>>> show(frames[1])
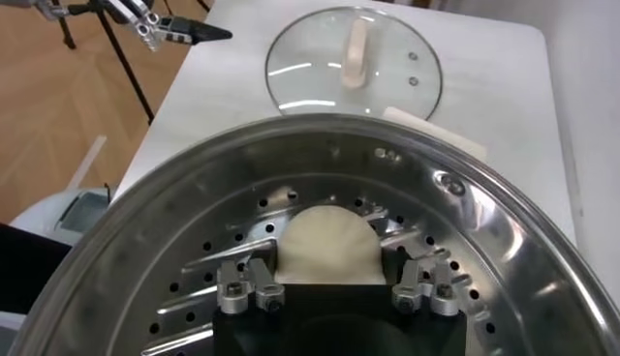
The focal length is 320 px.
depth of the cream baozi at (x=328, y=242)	23 centimeters
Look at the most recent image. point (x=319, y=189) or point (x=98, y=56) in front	point (x=319, y=189)
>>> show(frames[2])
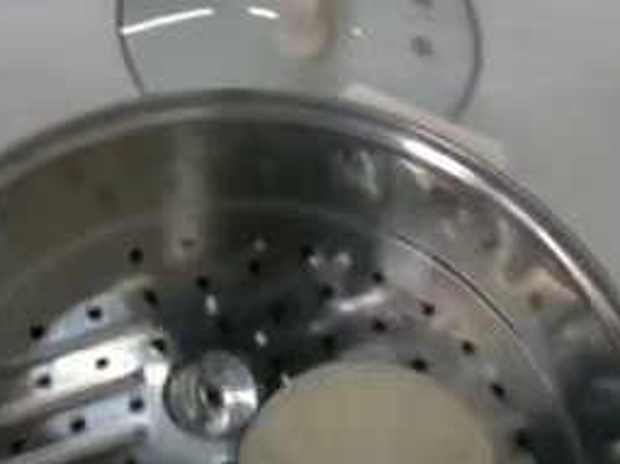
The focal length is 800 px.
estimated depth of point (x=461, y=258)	36 centimeters
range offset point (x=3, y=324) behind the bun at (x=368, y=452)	12 centimeters
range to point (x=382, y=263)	37 centimeters
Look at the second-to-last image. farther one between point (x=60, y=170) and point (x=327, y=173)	point (x=60, y=170)
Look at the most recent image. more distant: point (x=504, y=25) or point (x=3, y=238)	point (x=504, y=25)
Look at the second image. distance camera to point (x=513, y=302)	34 centimeters
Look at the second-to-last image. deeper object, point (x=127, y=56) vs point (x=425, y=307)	point (x=127, y=56)
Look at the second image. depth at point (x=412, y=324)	35 centimeters
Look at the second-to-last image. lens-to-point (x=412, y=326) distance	14 centimeters
